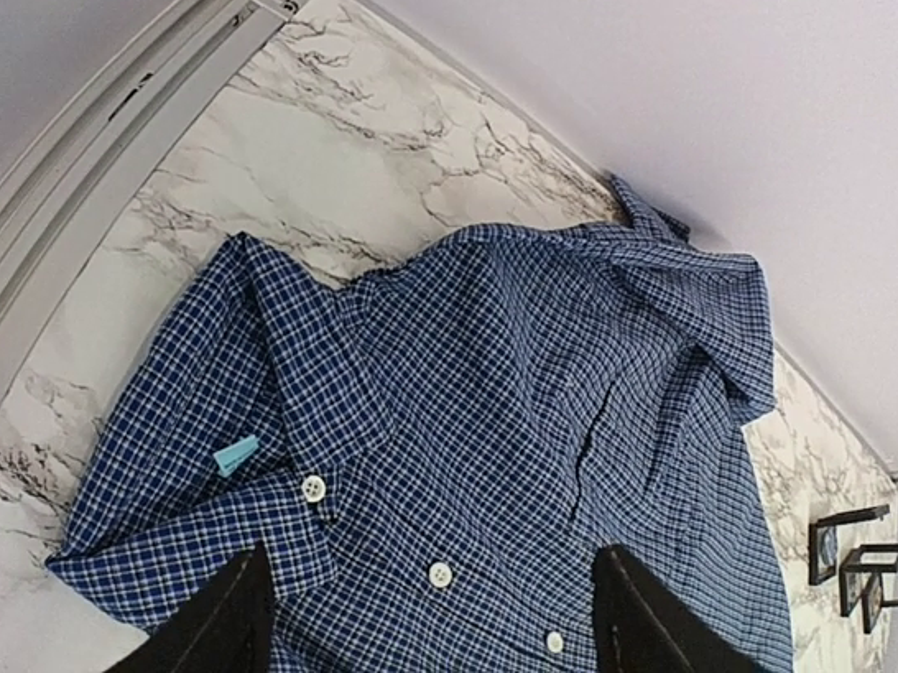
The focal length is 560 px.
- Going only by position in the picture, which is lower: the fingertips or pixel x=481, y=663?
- Pixel x=481, y=663
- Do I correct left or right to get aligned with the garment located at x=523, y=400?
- Right
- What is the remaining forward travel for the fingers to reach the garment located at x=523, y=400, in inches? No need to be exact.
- 7 inches
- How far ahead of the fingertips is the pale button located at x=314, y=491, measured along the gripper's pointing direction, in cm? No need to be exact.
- 11 centimeters
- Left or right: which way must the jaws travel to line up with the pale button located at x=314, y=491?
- Left
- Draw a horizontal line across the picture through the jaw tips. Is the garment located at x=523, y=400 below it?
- No
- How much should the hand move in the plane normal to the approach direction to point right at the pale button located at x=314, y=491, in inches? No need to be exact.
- 2 inches left, 4 inches down
